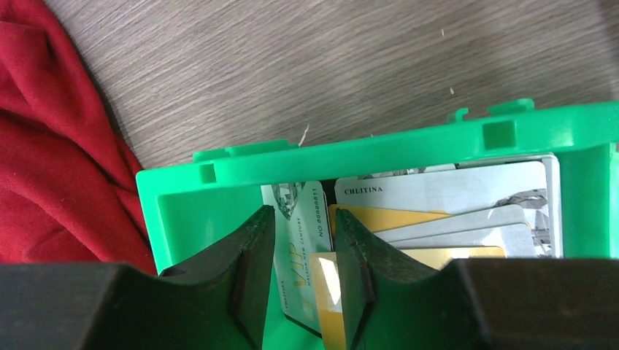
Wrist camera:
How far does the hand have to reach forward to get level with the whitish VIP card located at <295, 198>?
1.5 cm along the approach axis.
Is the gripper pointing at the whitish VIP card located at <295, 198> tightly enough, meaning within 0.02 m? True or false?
True
